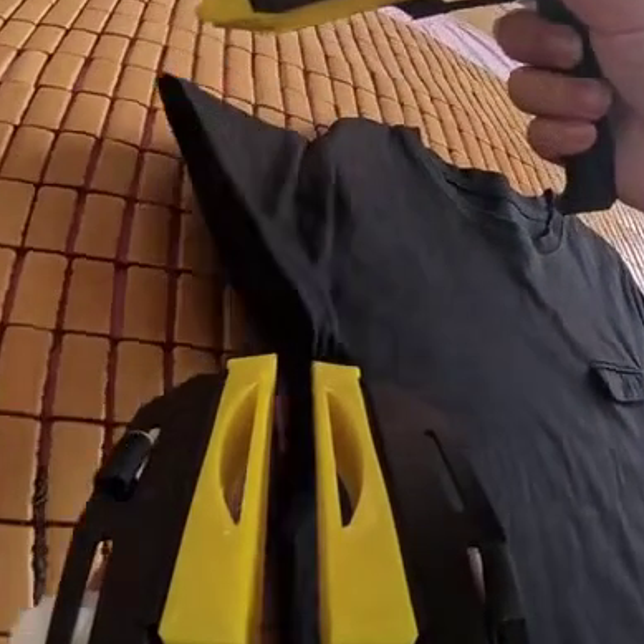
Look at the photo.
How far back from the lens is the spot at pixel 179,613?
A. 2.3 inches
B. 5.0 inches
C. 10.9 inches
A. 2.3 inches
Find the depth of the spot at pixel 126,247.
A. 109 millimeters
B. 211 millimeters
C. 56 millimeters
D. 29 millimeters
B. 211 millimeters
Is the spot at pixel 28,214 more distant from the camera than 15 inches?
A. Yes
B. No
B. No
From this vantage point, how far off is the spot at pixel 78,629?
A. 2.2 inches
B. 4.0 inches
A. 2.2 inches
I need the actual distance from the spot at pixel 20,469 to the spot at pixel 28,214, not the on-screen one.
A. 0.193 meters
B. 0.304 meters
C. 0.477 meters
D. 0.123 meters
D. 0.123 meters
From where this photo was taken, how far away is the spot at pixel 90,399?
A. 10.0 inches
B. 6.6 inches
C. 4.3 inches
B. 6.6 inches
